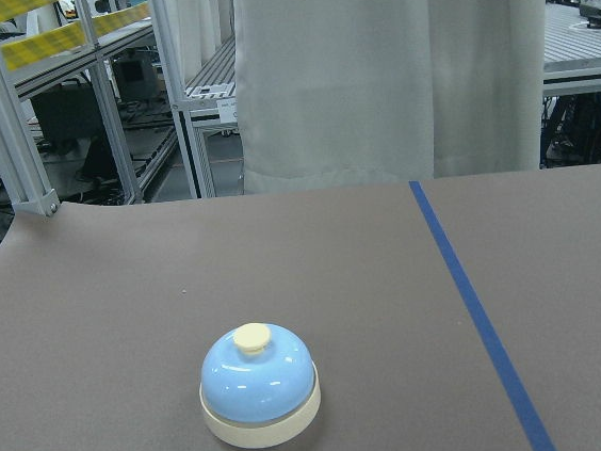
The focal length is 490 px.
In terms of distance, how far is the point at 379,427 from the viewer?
0.838 feet

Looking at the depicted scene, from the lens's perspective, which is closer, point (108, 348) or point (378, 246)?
point (108, 348)

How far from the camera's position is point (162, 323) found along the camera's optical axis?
1.154 ft

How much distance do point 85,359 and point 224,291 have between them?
108 mm

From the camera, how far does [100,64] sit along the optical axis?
215.9 centimetres

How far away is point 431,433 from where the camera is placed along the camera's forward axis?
0.249 metres

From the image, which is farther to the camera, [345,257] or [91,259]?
[91,259]

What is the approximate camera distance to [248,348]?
24.9 cm

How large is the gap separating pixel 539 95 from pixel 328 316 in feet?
2.687

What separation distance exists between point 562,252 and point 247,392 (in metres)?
0.267

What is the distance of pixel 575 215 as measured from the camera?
421 mm

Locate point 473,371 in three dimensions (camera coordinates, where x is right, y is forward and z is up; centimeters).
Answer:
(9.8, 28.2, -8.3)

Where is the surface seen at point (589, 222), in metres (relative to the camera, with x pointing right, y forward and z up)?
(0.237, 0.410, 0.003)

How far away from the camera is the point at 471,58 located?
3.311ft

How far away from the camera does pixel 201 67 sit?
55.12 inches

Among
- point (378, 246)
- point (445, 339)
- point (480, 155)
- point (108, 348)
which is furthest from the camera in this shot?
point (480, 155)

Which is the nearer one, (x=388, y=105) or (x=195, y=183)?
(x=388, y=105)

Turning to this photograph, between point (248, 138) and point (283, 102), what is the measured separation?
0.356 feet

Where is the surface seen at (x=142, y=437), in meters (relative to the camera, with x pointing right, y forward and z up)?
(-0.086, 0.264, -0.115)

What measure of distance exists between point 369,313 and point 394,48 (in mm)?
757

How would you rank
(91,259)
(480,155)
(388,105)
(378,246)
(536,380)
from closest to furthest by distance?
(536,380) → (378,246) → (91,259) → (388,105) → (480,155)

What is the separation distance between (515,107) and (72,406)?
95.6cm

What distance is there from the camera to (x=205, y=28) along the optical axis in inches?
57.88
